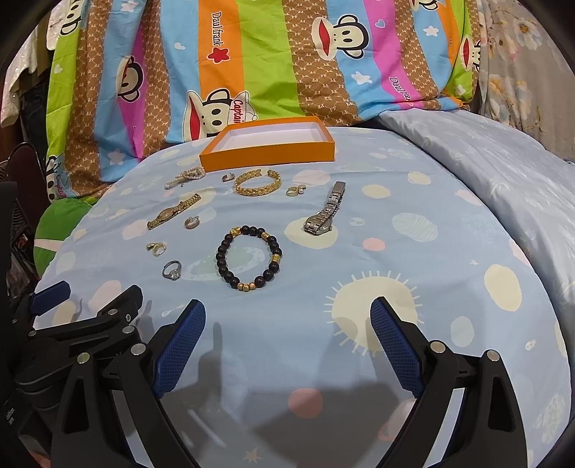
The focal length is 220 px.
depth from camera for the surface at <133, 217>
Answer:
10.2 in
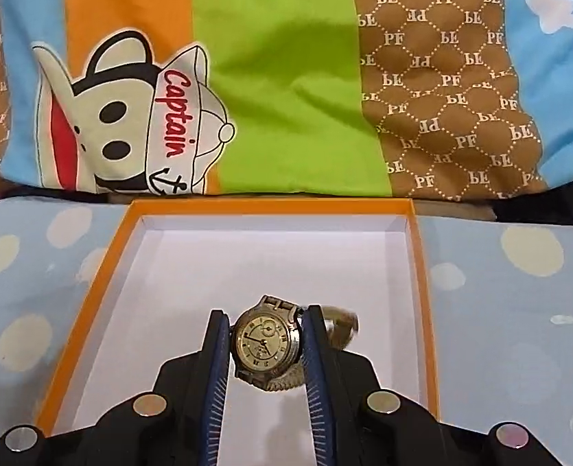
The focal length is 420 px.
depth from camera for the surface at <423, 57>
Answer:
13.2 in
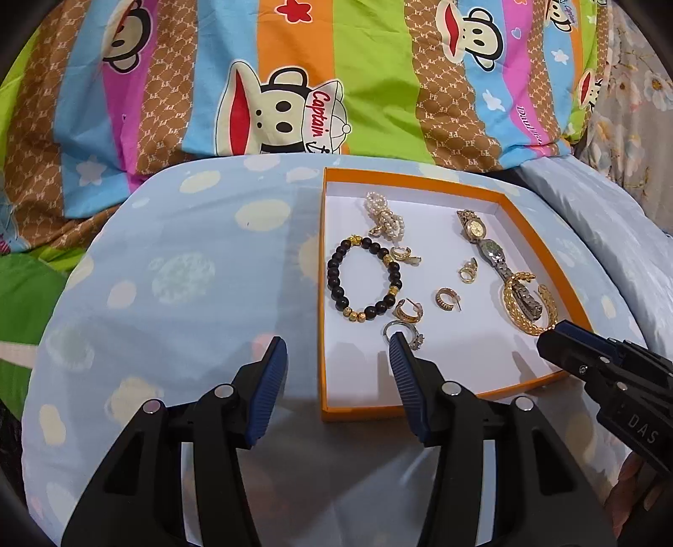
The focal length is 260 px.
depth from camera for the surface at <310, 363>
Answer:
5.3 in
